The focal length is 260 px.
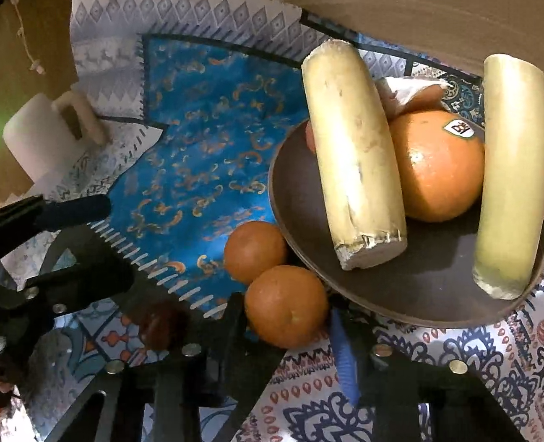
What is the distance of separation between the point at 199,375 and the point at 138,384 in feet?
0.069

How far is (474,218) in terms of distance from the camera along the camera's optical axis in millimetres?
127

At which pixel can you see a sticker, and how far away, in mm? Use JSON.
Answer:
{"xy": [459, 128], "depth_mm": 95}

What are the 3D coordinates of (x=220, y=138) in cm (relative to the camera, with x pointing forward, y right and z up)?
(22.1, -4.6, 7.4)

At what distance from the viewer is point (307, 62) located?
0.114m

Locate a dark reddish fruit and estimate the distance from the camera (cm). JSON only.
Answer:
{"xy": [162, 326], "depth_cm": 11.6}

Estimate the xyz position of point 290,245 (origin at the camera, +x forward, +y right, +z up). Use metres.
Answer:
(0.126, 0.009, -0.012)

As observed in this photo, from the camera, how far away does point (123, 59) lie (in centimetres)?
19.4

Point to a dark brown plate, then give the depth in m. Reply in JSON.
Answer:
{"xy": [426, 292], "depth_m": 0.105}

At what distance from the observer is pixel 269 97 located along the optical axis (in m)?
0.233

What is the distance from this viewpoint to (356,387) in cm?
6.1

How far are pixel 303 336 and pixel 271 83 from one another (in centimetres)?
22.0

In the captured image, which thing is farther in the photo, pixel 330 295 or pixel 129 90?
pixel 129 90

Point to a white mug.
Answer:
[44, 141]

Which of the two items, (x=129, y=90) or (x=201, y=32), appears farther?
(x=129, y=90)

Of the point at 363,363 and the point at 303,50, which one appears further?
the point at 303,50

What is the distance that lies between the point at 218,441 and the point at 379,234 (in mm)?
116

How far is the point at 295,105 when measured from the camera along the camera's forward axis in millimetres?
241

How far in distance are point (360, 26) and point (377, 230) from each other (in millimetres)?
251

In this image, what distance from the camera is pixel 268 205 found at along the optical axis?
0.173 m

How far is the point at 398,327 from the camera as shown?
106 millimetres
